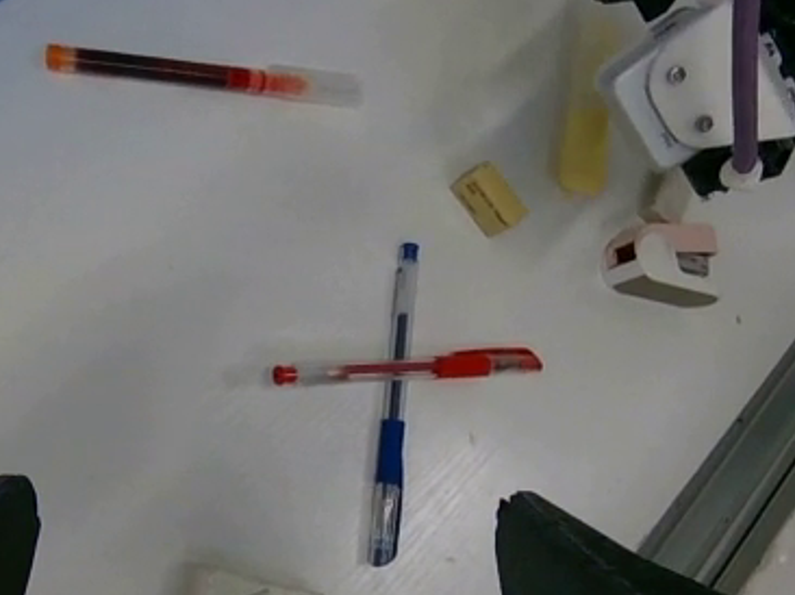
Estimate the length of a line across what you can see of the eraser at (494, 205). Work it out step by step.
Actual size ≈ 3.2 cm
Edge pixels: (469, 172), (509, 226)
Size in the image = √((509 − 469)² + (226 − 172)²) = 67 px
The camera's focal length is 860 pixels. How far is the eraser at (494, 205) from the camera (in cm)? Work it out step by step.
Distance from the camera = focal length × actual size / size in the image = 860 × 3.2 / 67 = 41.1 cm
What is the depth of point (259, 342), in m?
0.368
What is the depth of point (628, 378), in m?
0.450
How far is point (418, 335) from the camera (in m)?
0.400
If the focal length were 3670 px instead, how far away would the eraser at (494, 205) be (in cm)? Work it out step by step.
Distance from the camera = focal length × actual size / size in the image = 3670 × 3.2 / 67 = 175.3 cm
